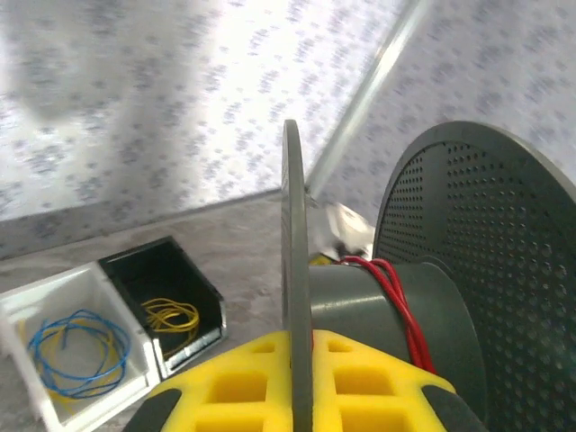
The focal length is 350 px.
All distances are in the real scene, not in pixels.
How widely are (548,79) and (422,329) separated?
72.0 cm

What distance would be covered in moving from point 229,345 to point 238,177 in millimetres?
372

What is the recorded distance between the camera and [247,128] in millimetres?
693

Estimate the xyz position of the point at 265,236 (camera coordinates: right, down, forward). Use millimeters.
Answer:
(-59, 44, 786)

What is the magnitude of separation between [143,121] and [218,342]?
347 millimetres

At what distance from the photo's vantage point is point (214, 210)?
787 mm

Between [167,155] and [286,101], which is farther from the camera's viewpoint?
[286,101]

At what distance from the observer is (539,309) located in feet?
0.332

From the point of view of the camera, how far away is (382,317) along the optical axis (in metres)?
0.130

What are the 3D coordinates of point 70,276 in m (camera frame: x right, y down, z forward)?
(-0.288, 0.078, 0.455)

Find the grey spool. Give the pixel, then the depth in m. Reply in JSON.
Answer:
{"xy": [432, 316], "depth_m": 0.130}

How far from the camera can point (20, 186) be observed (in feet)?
1.530

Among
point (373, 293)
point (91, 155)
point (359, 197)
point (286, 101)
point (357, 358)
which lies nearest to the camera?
point (357, 358)

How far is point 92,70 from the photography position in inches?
16.70

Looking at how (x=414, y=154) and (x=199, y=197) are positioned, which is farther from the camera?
(x=199, y=197)

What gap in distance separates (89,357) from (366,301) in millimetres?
465

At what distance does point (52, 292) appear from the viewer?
44.9 cm

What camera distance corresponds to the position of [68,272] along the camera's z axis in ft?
1.495

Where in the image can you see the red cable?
[400, 296]
